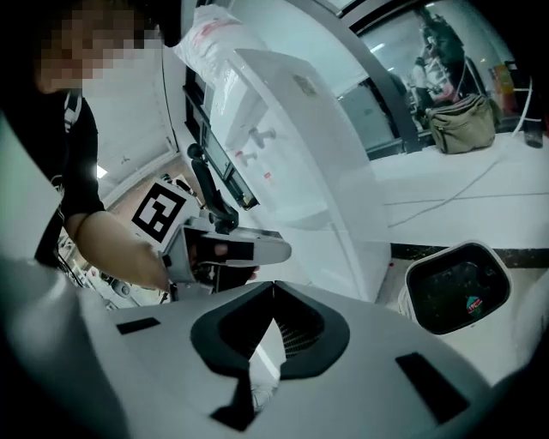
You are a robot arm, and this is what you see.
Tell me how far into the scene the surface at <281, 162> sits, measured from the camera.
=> 30.5 cm
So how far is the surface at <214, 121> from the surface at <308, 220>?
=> 41.0 cm
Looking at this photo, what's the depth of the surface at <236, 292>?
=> 8.3 cm
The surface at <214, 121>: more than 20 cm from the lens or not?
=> yes
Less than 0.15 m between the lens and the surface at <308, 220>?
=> no
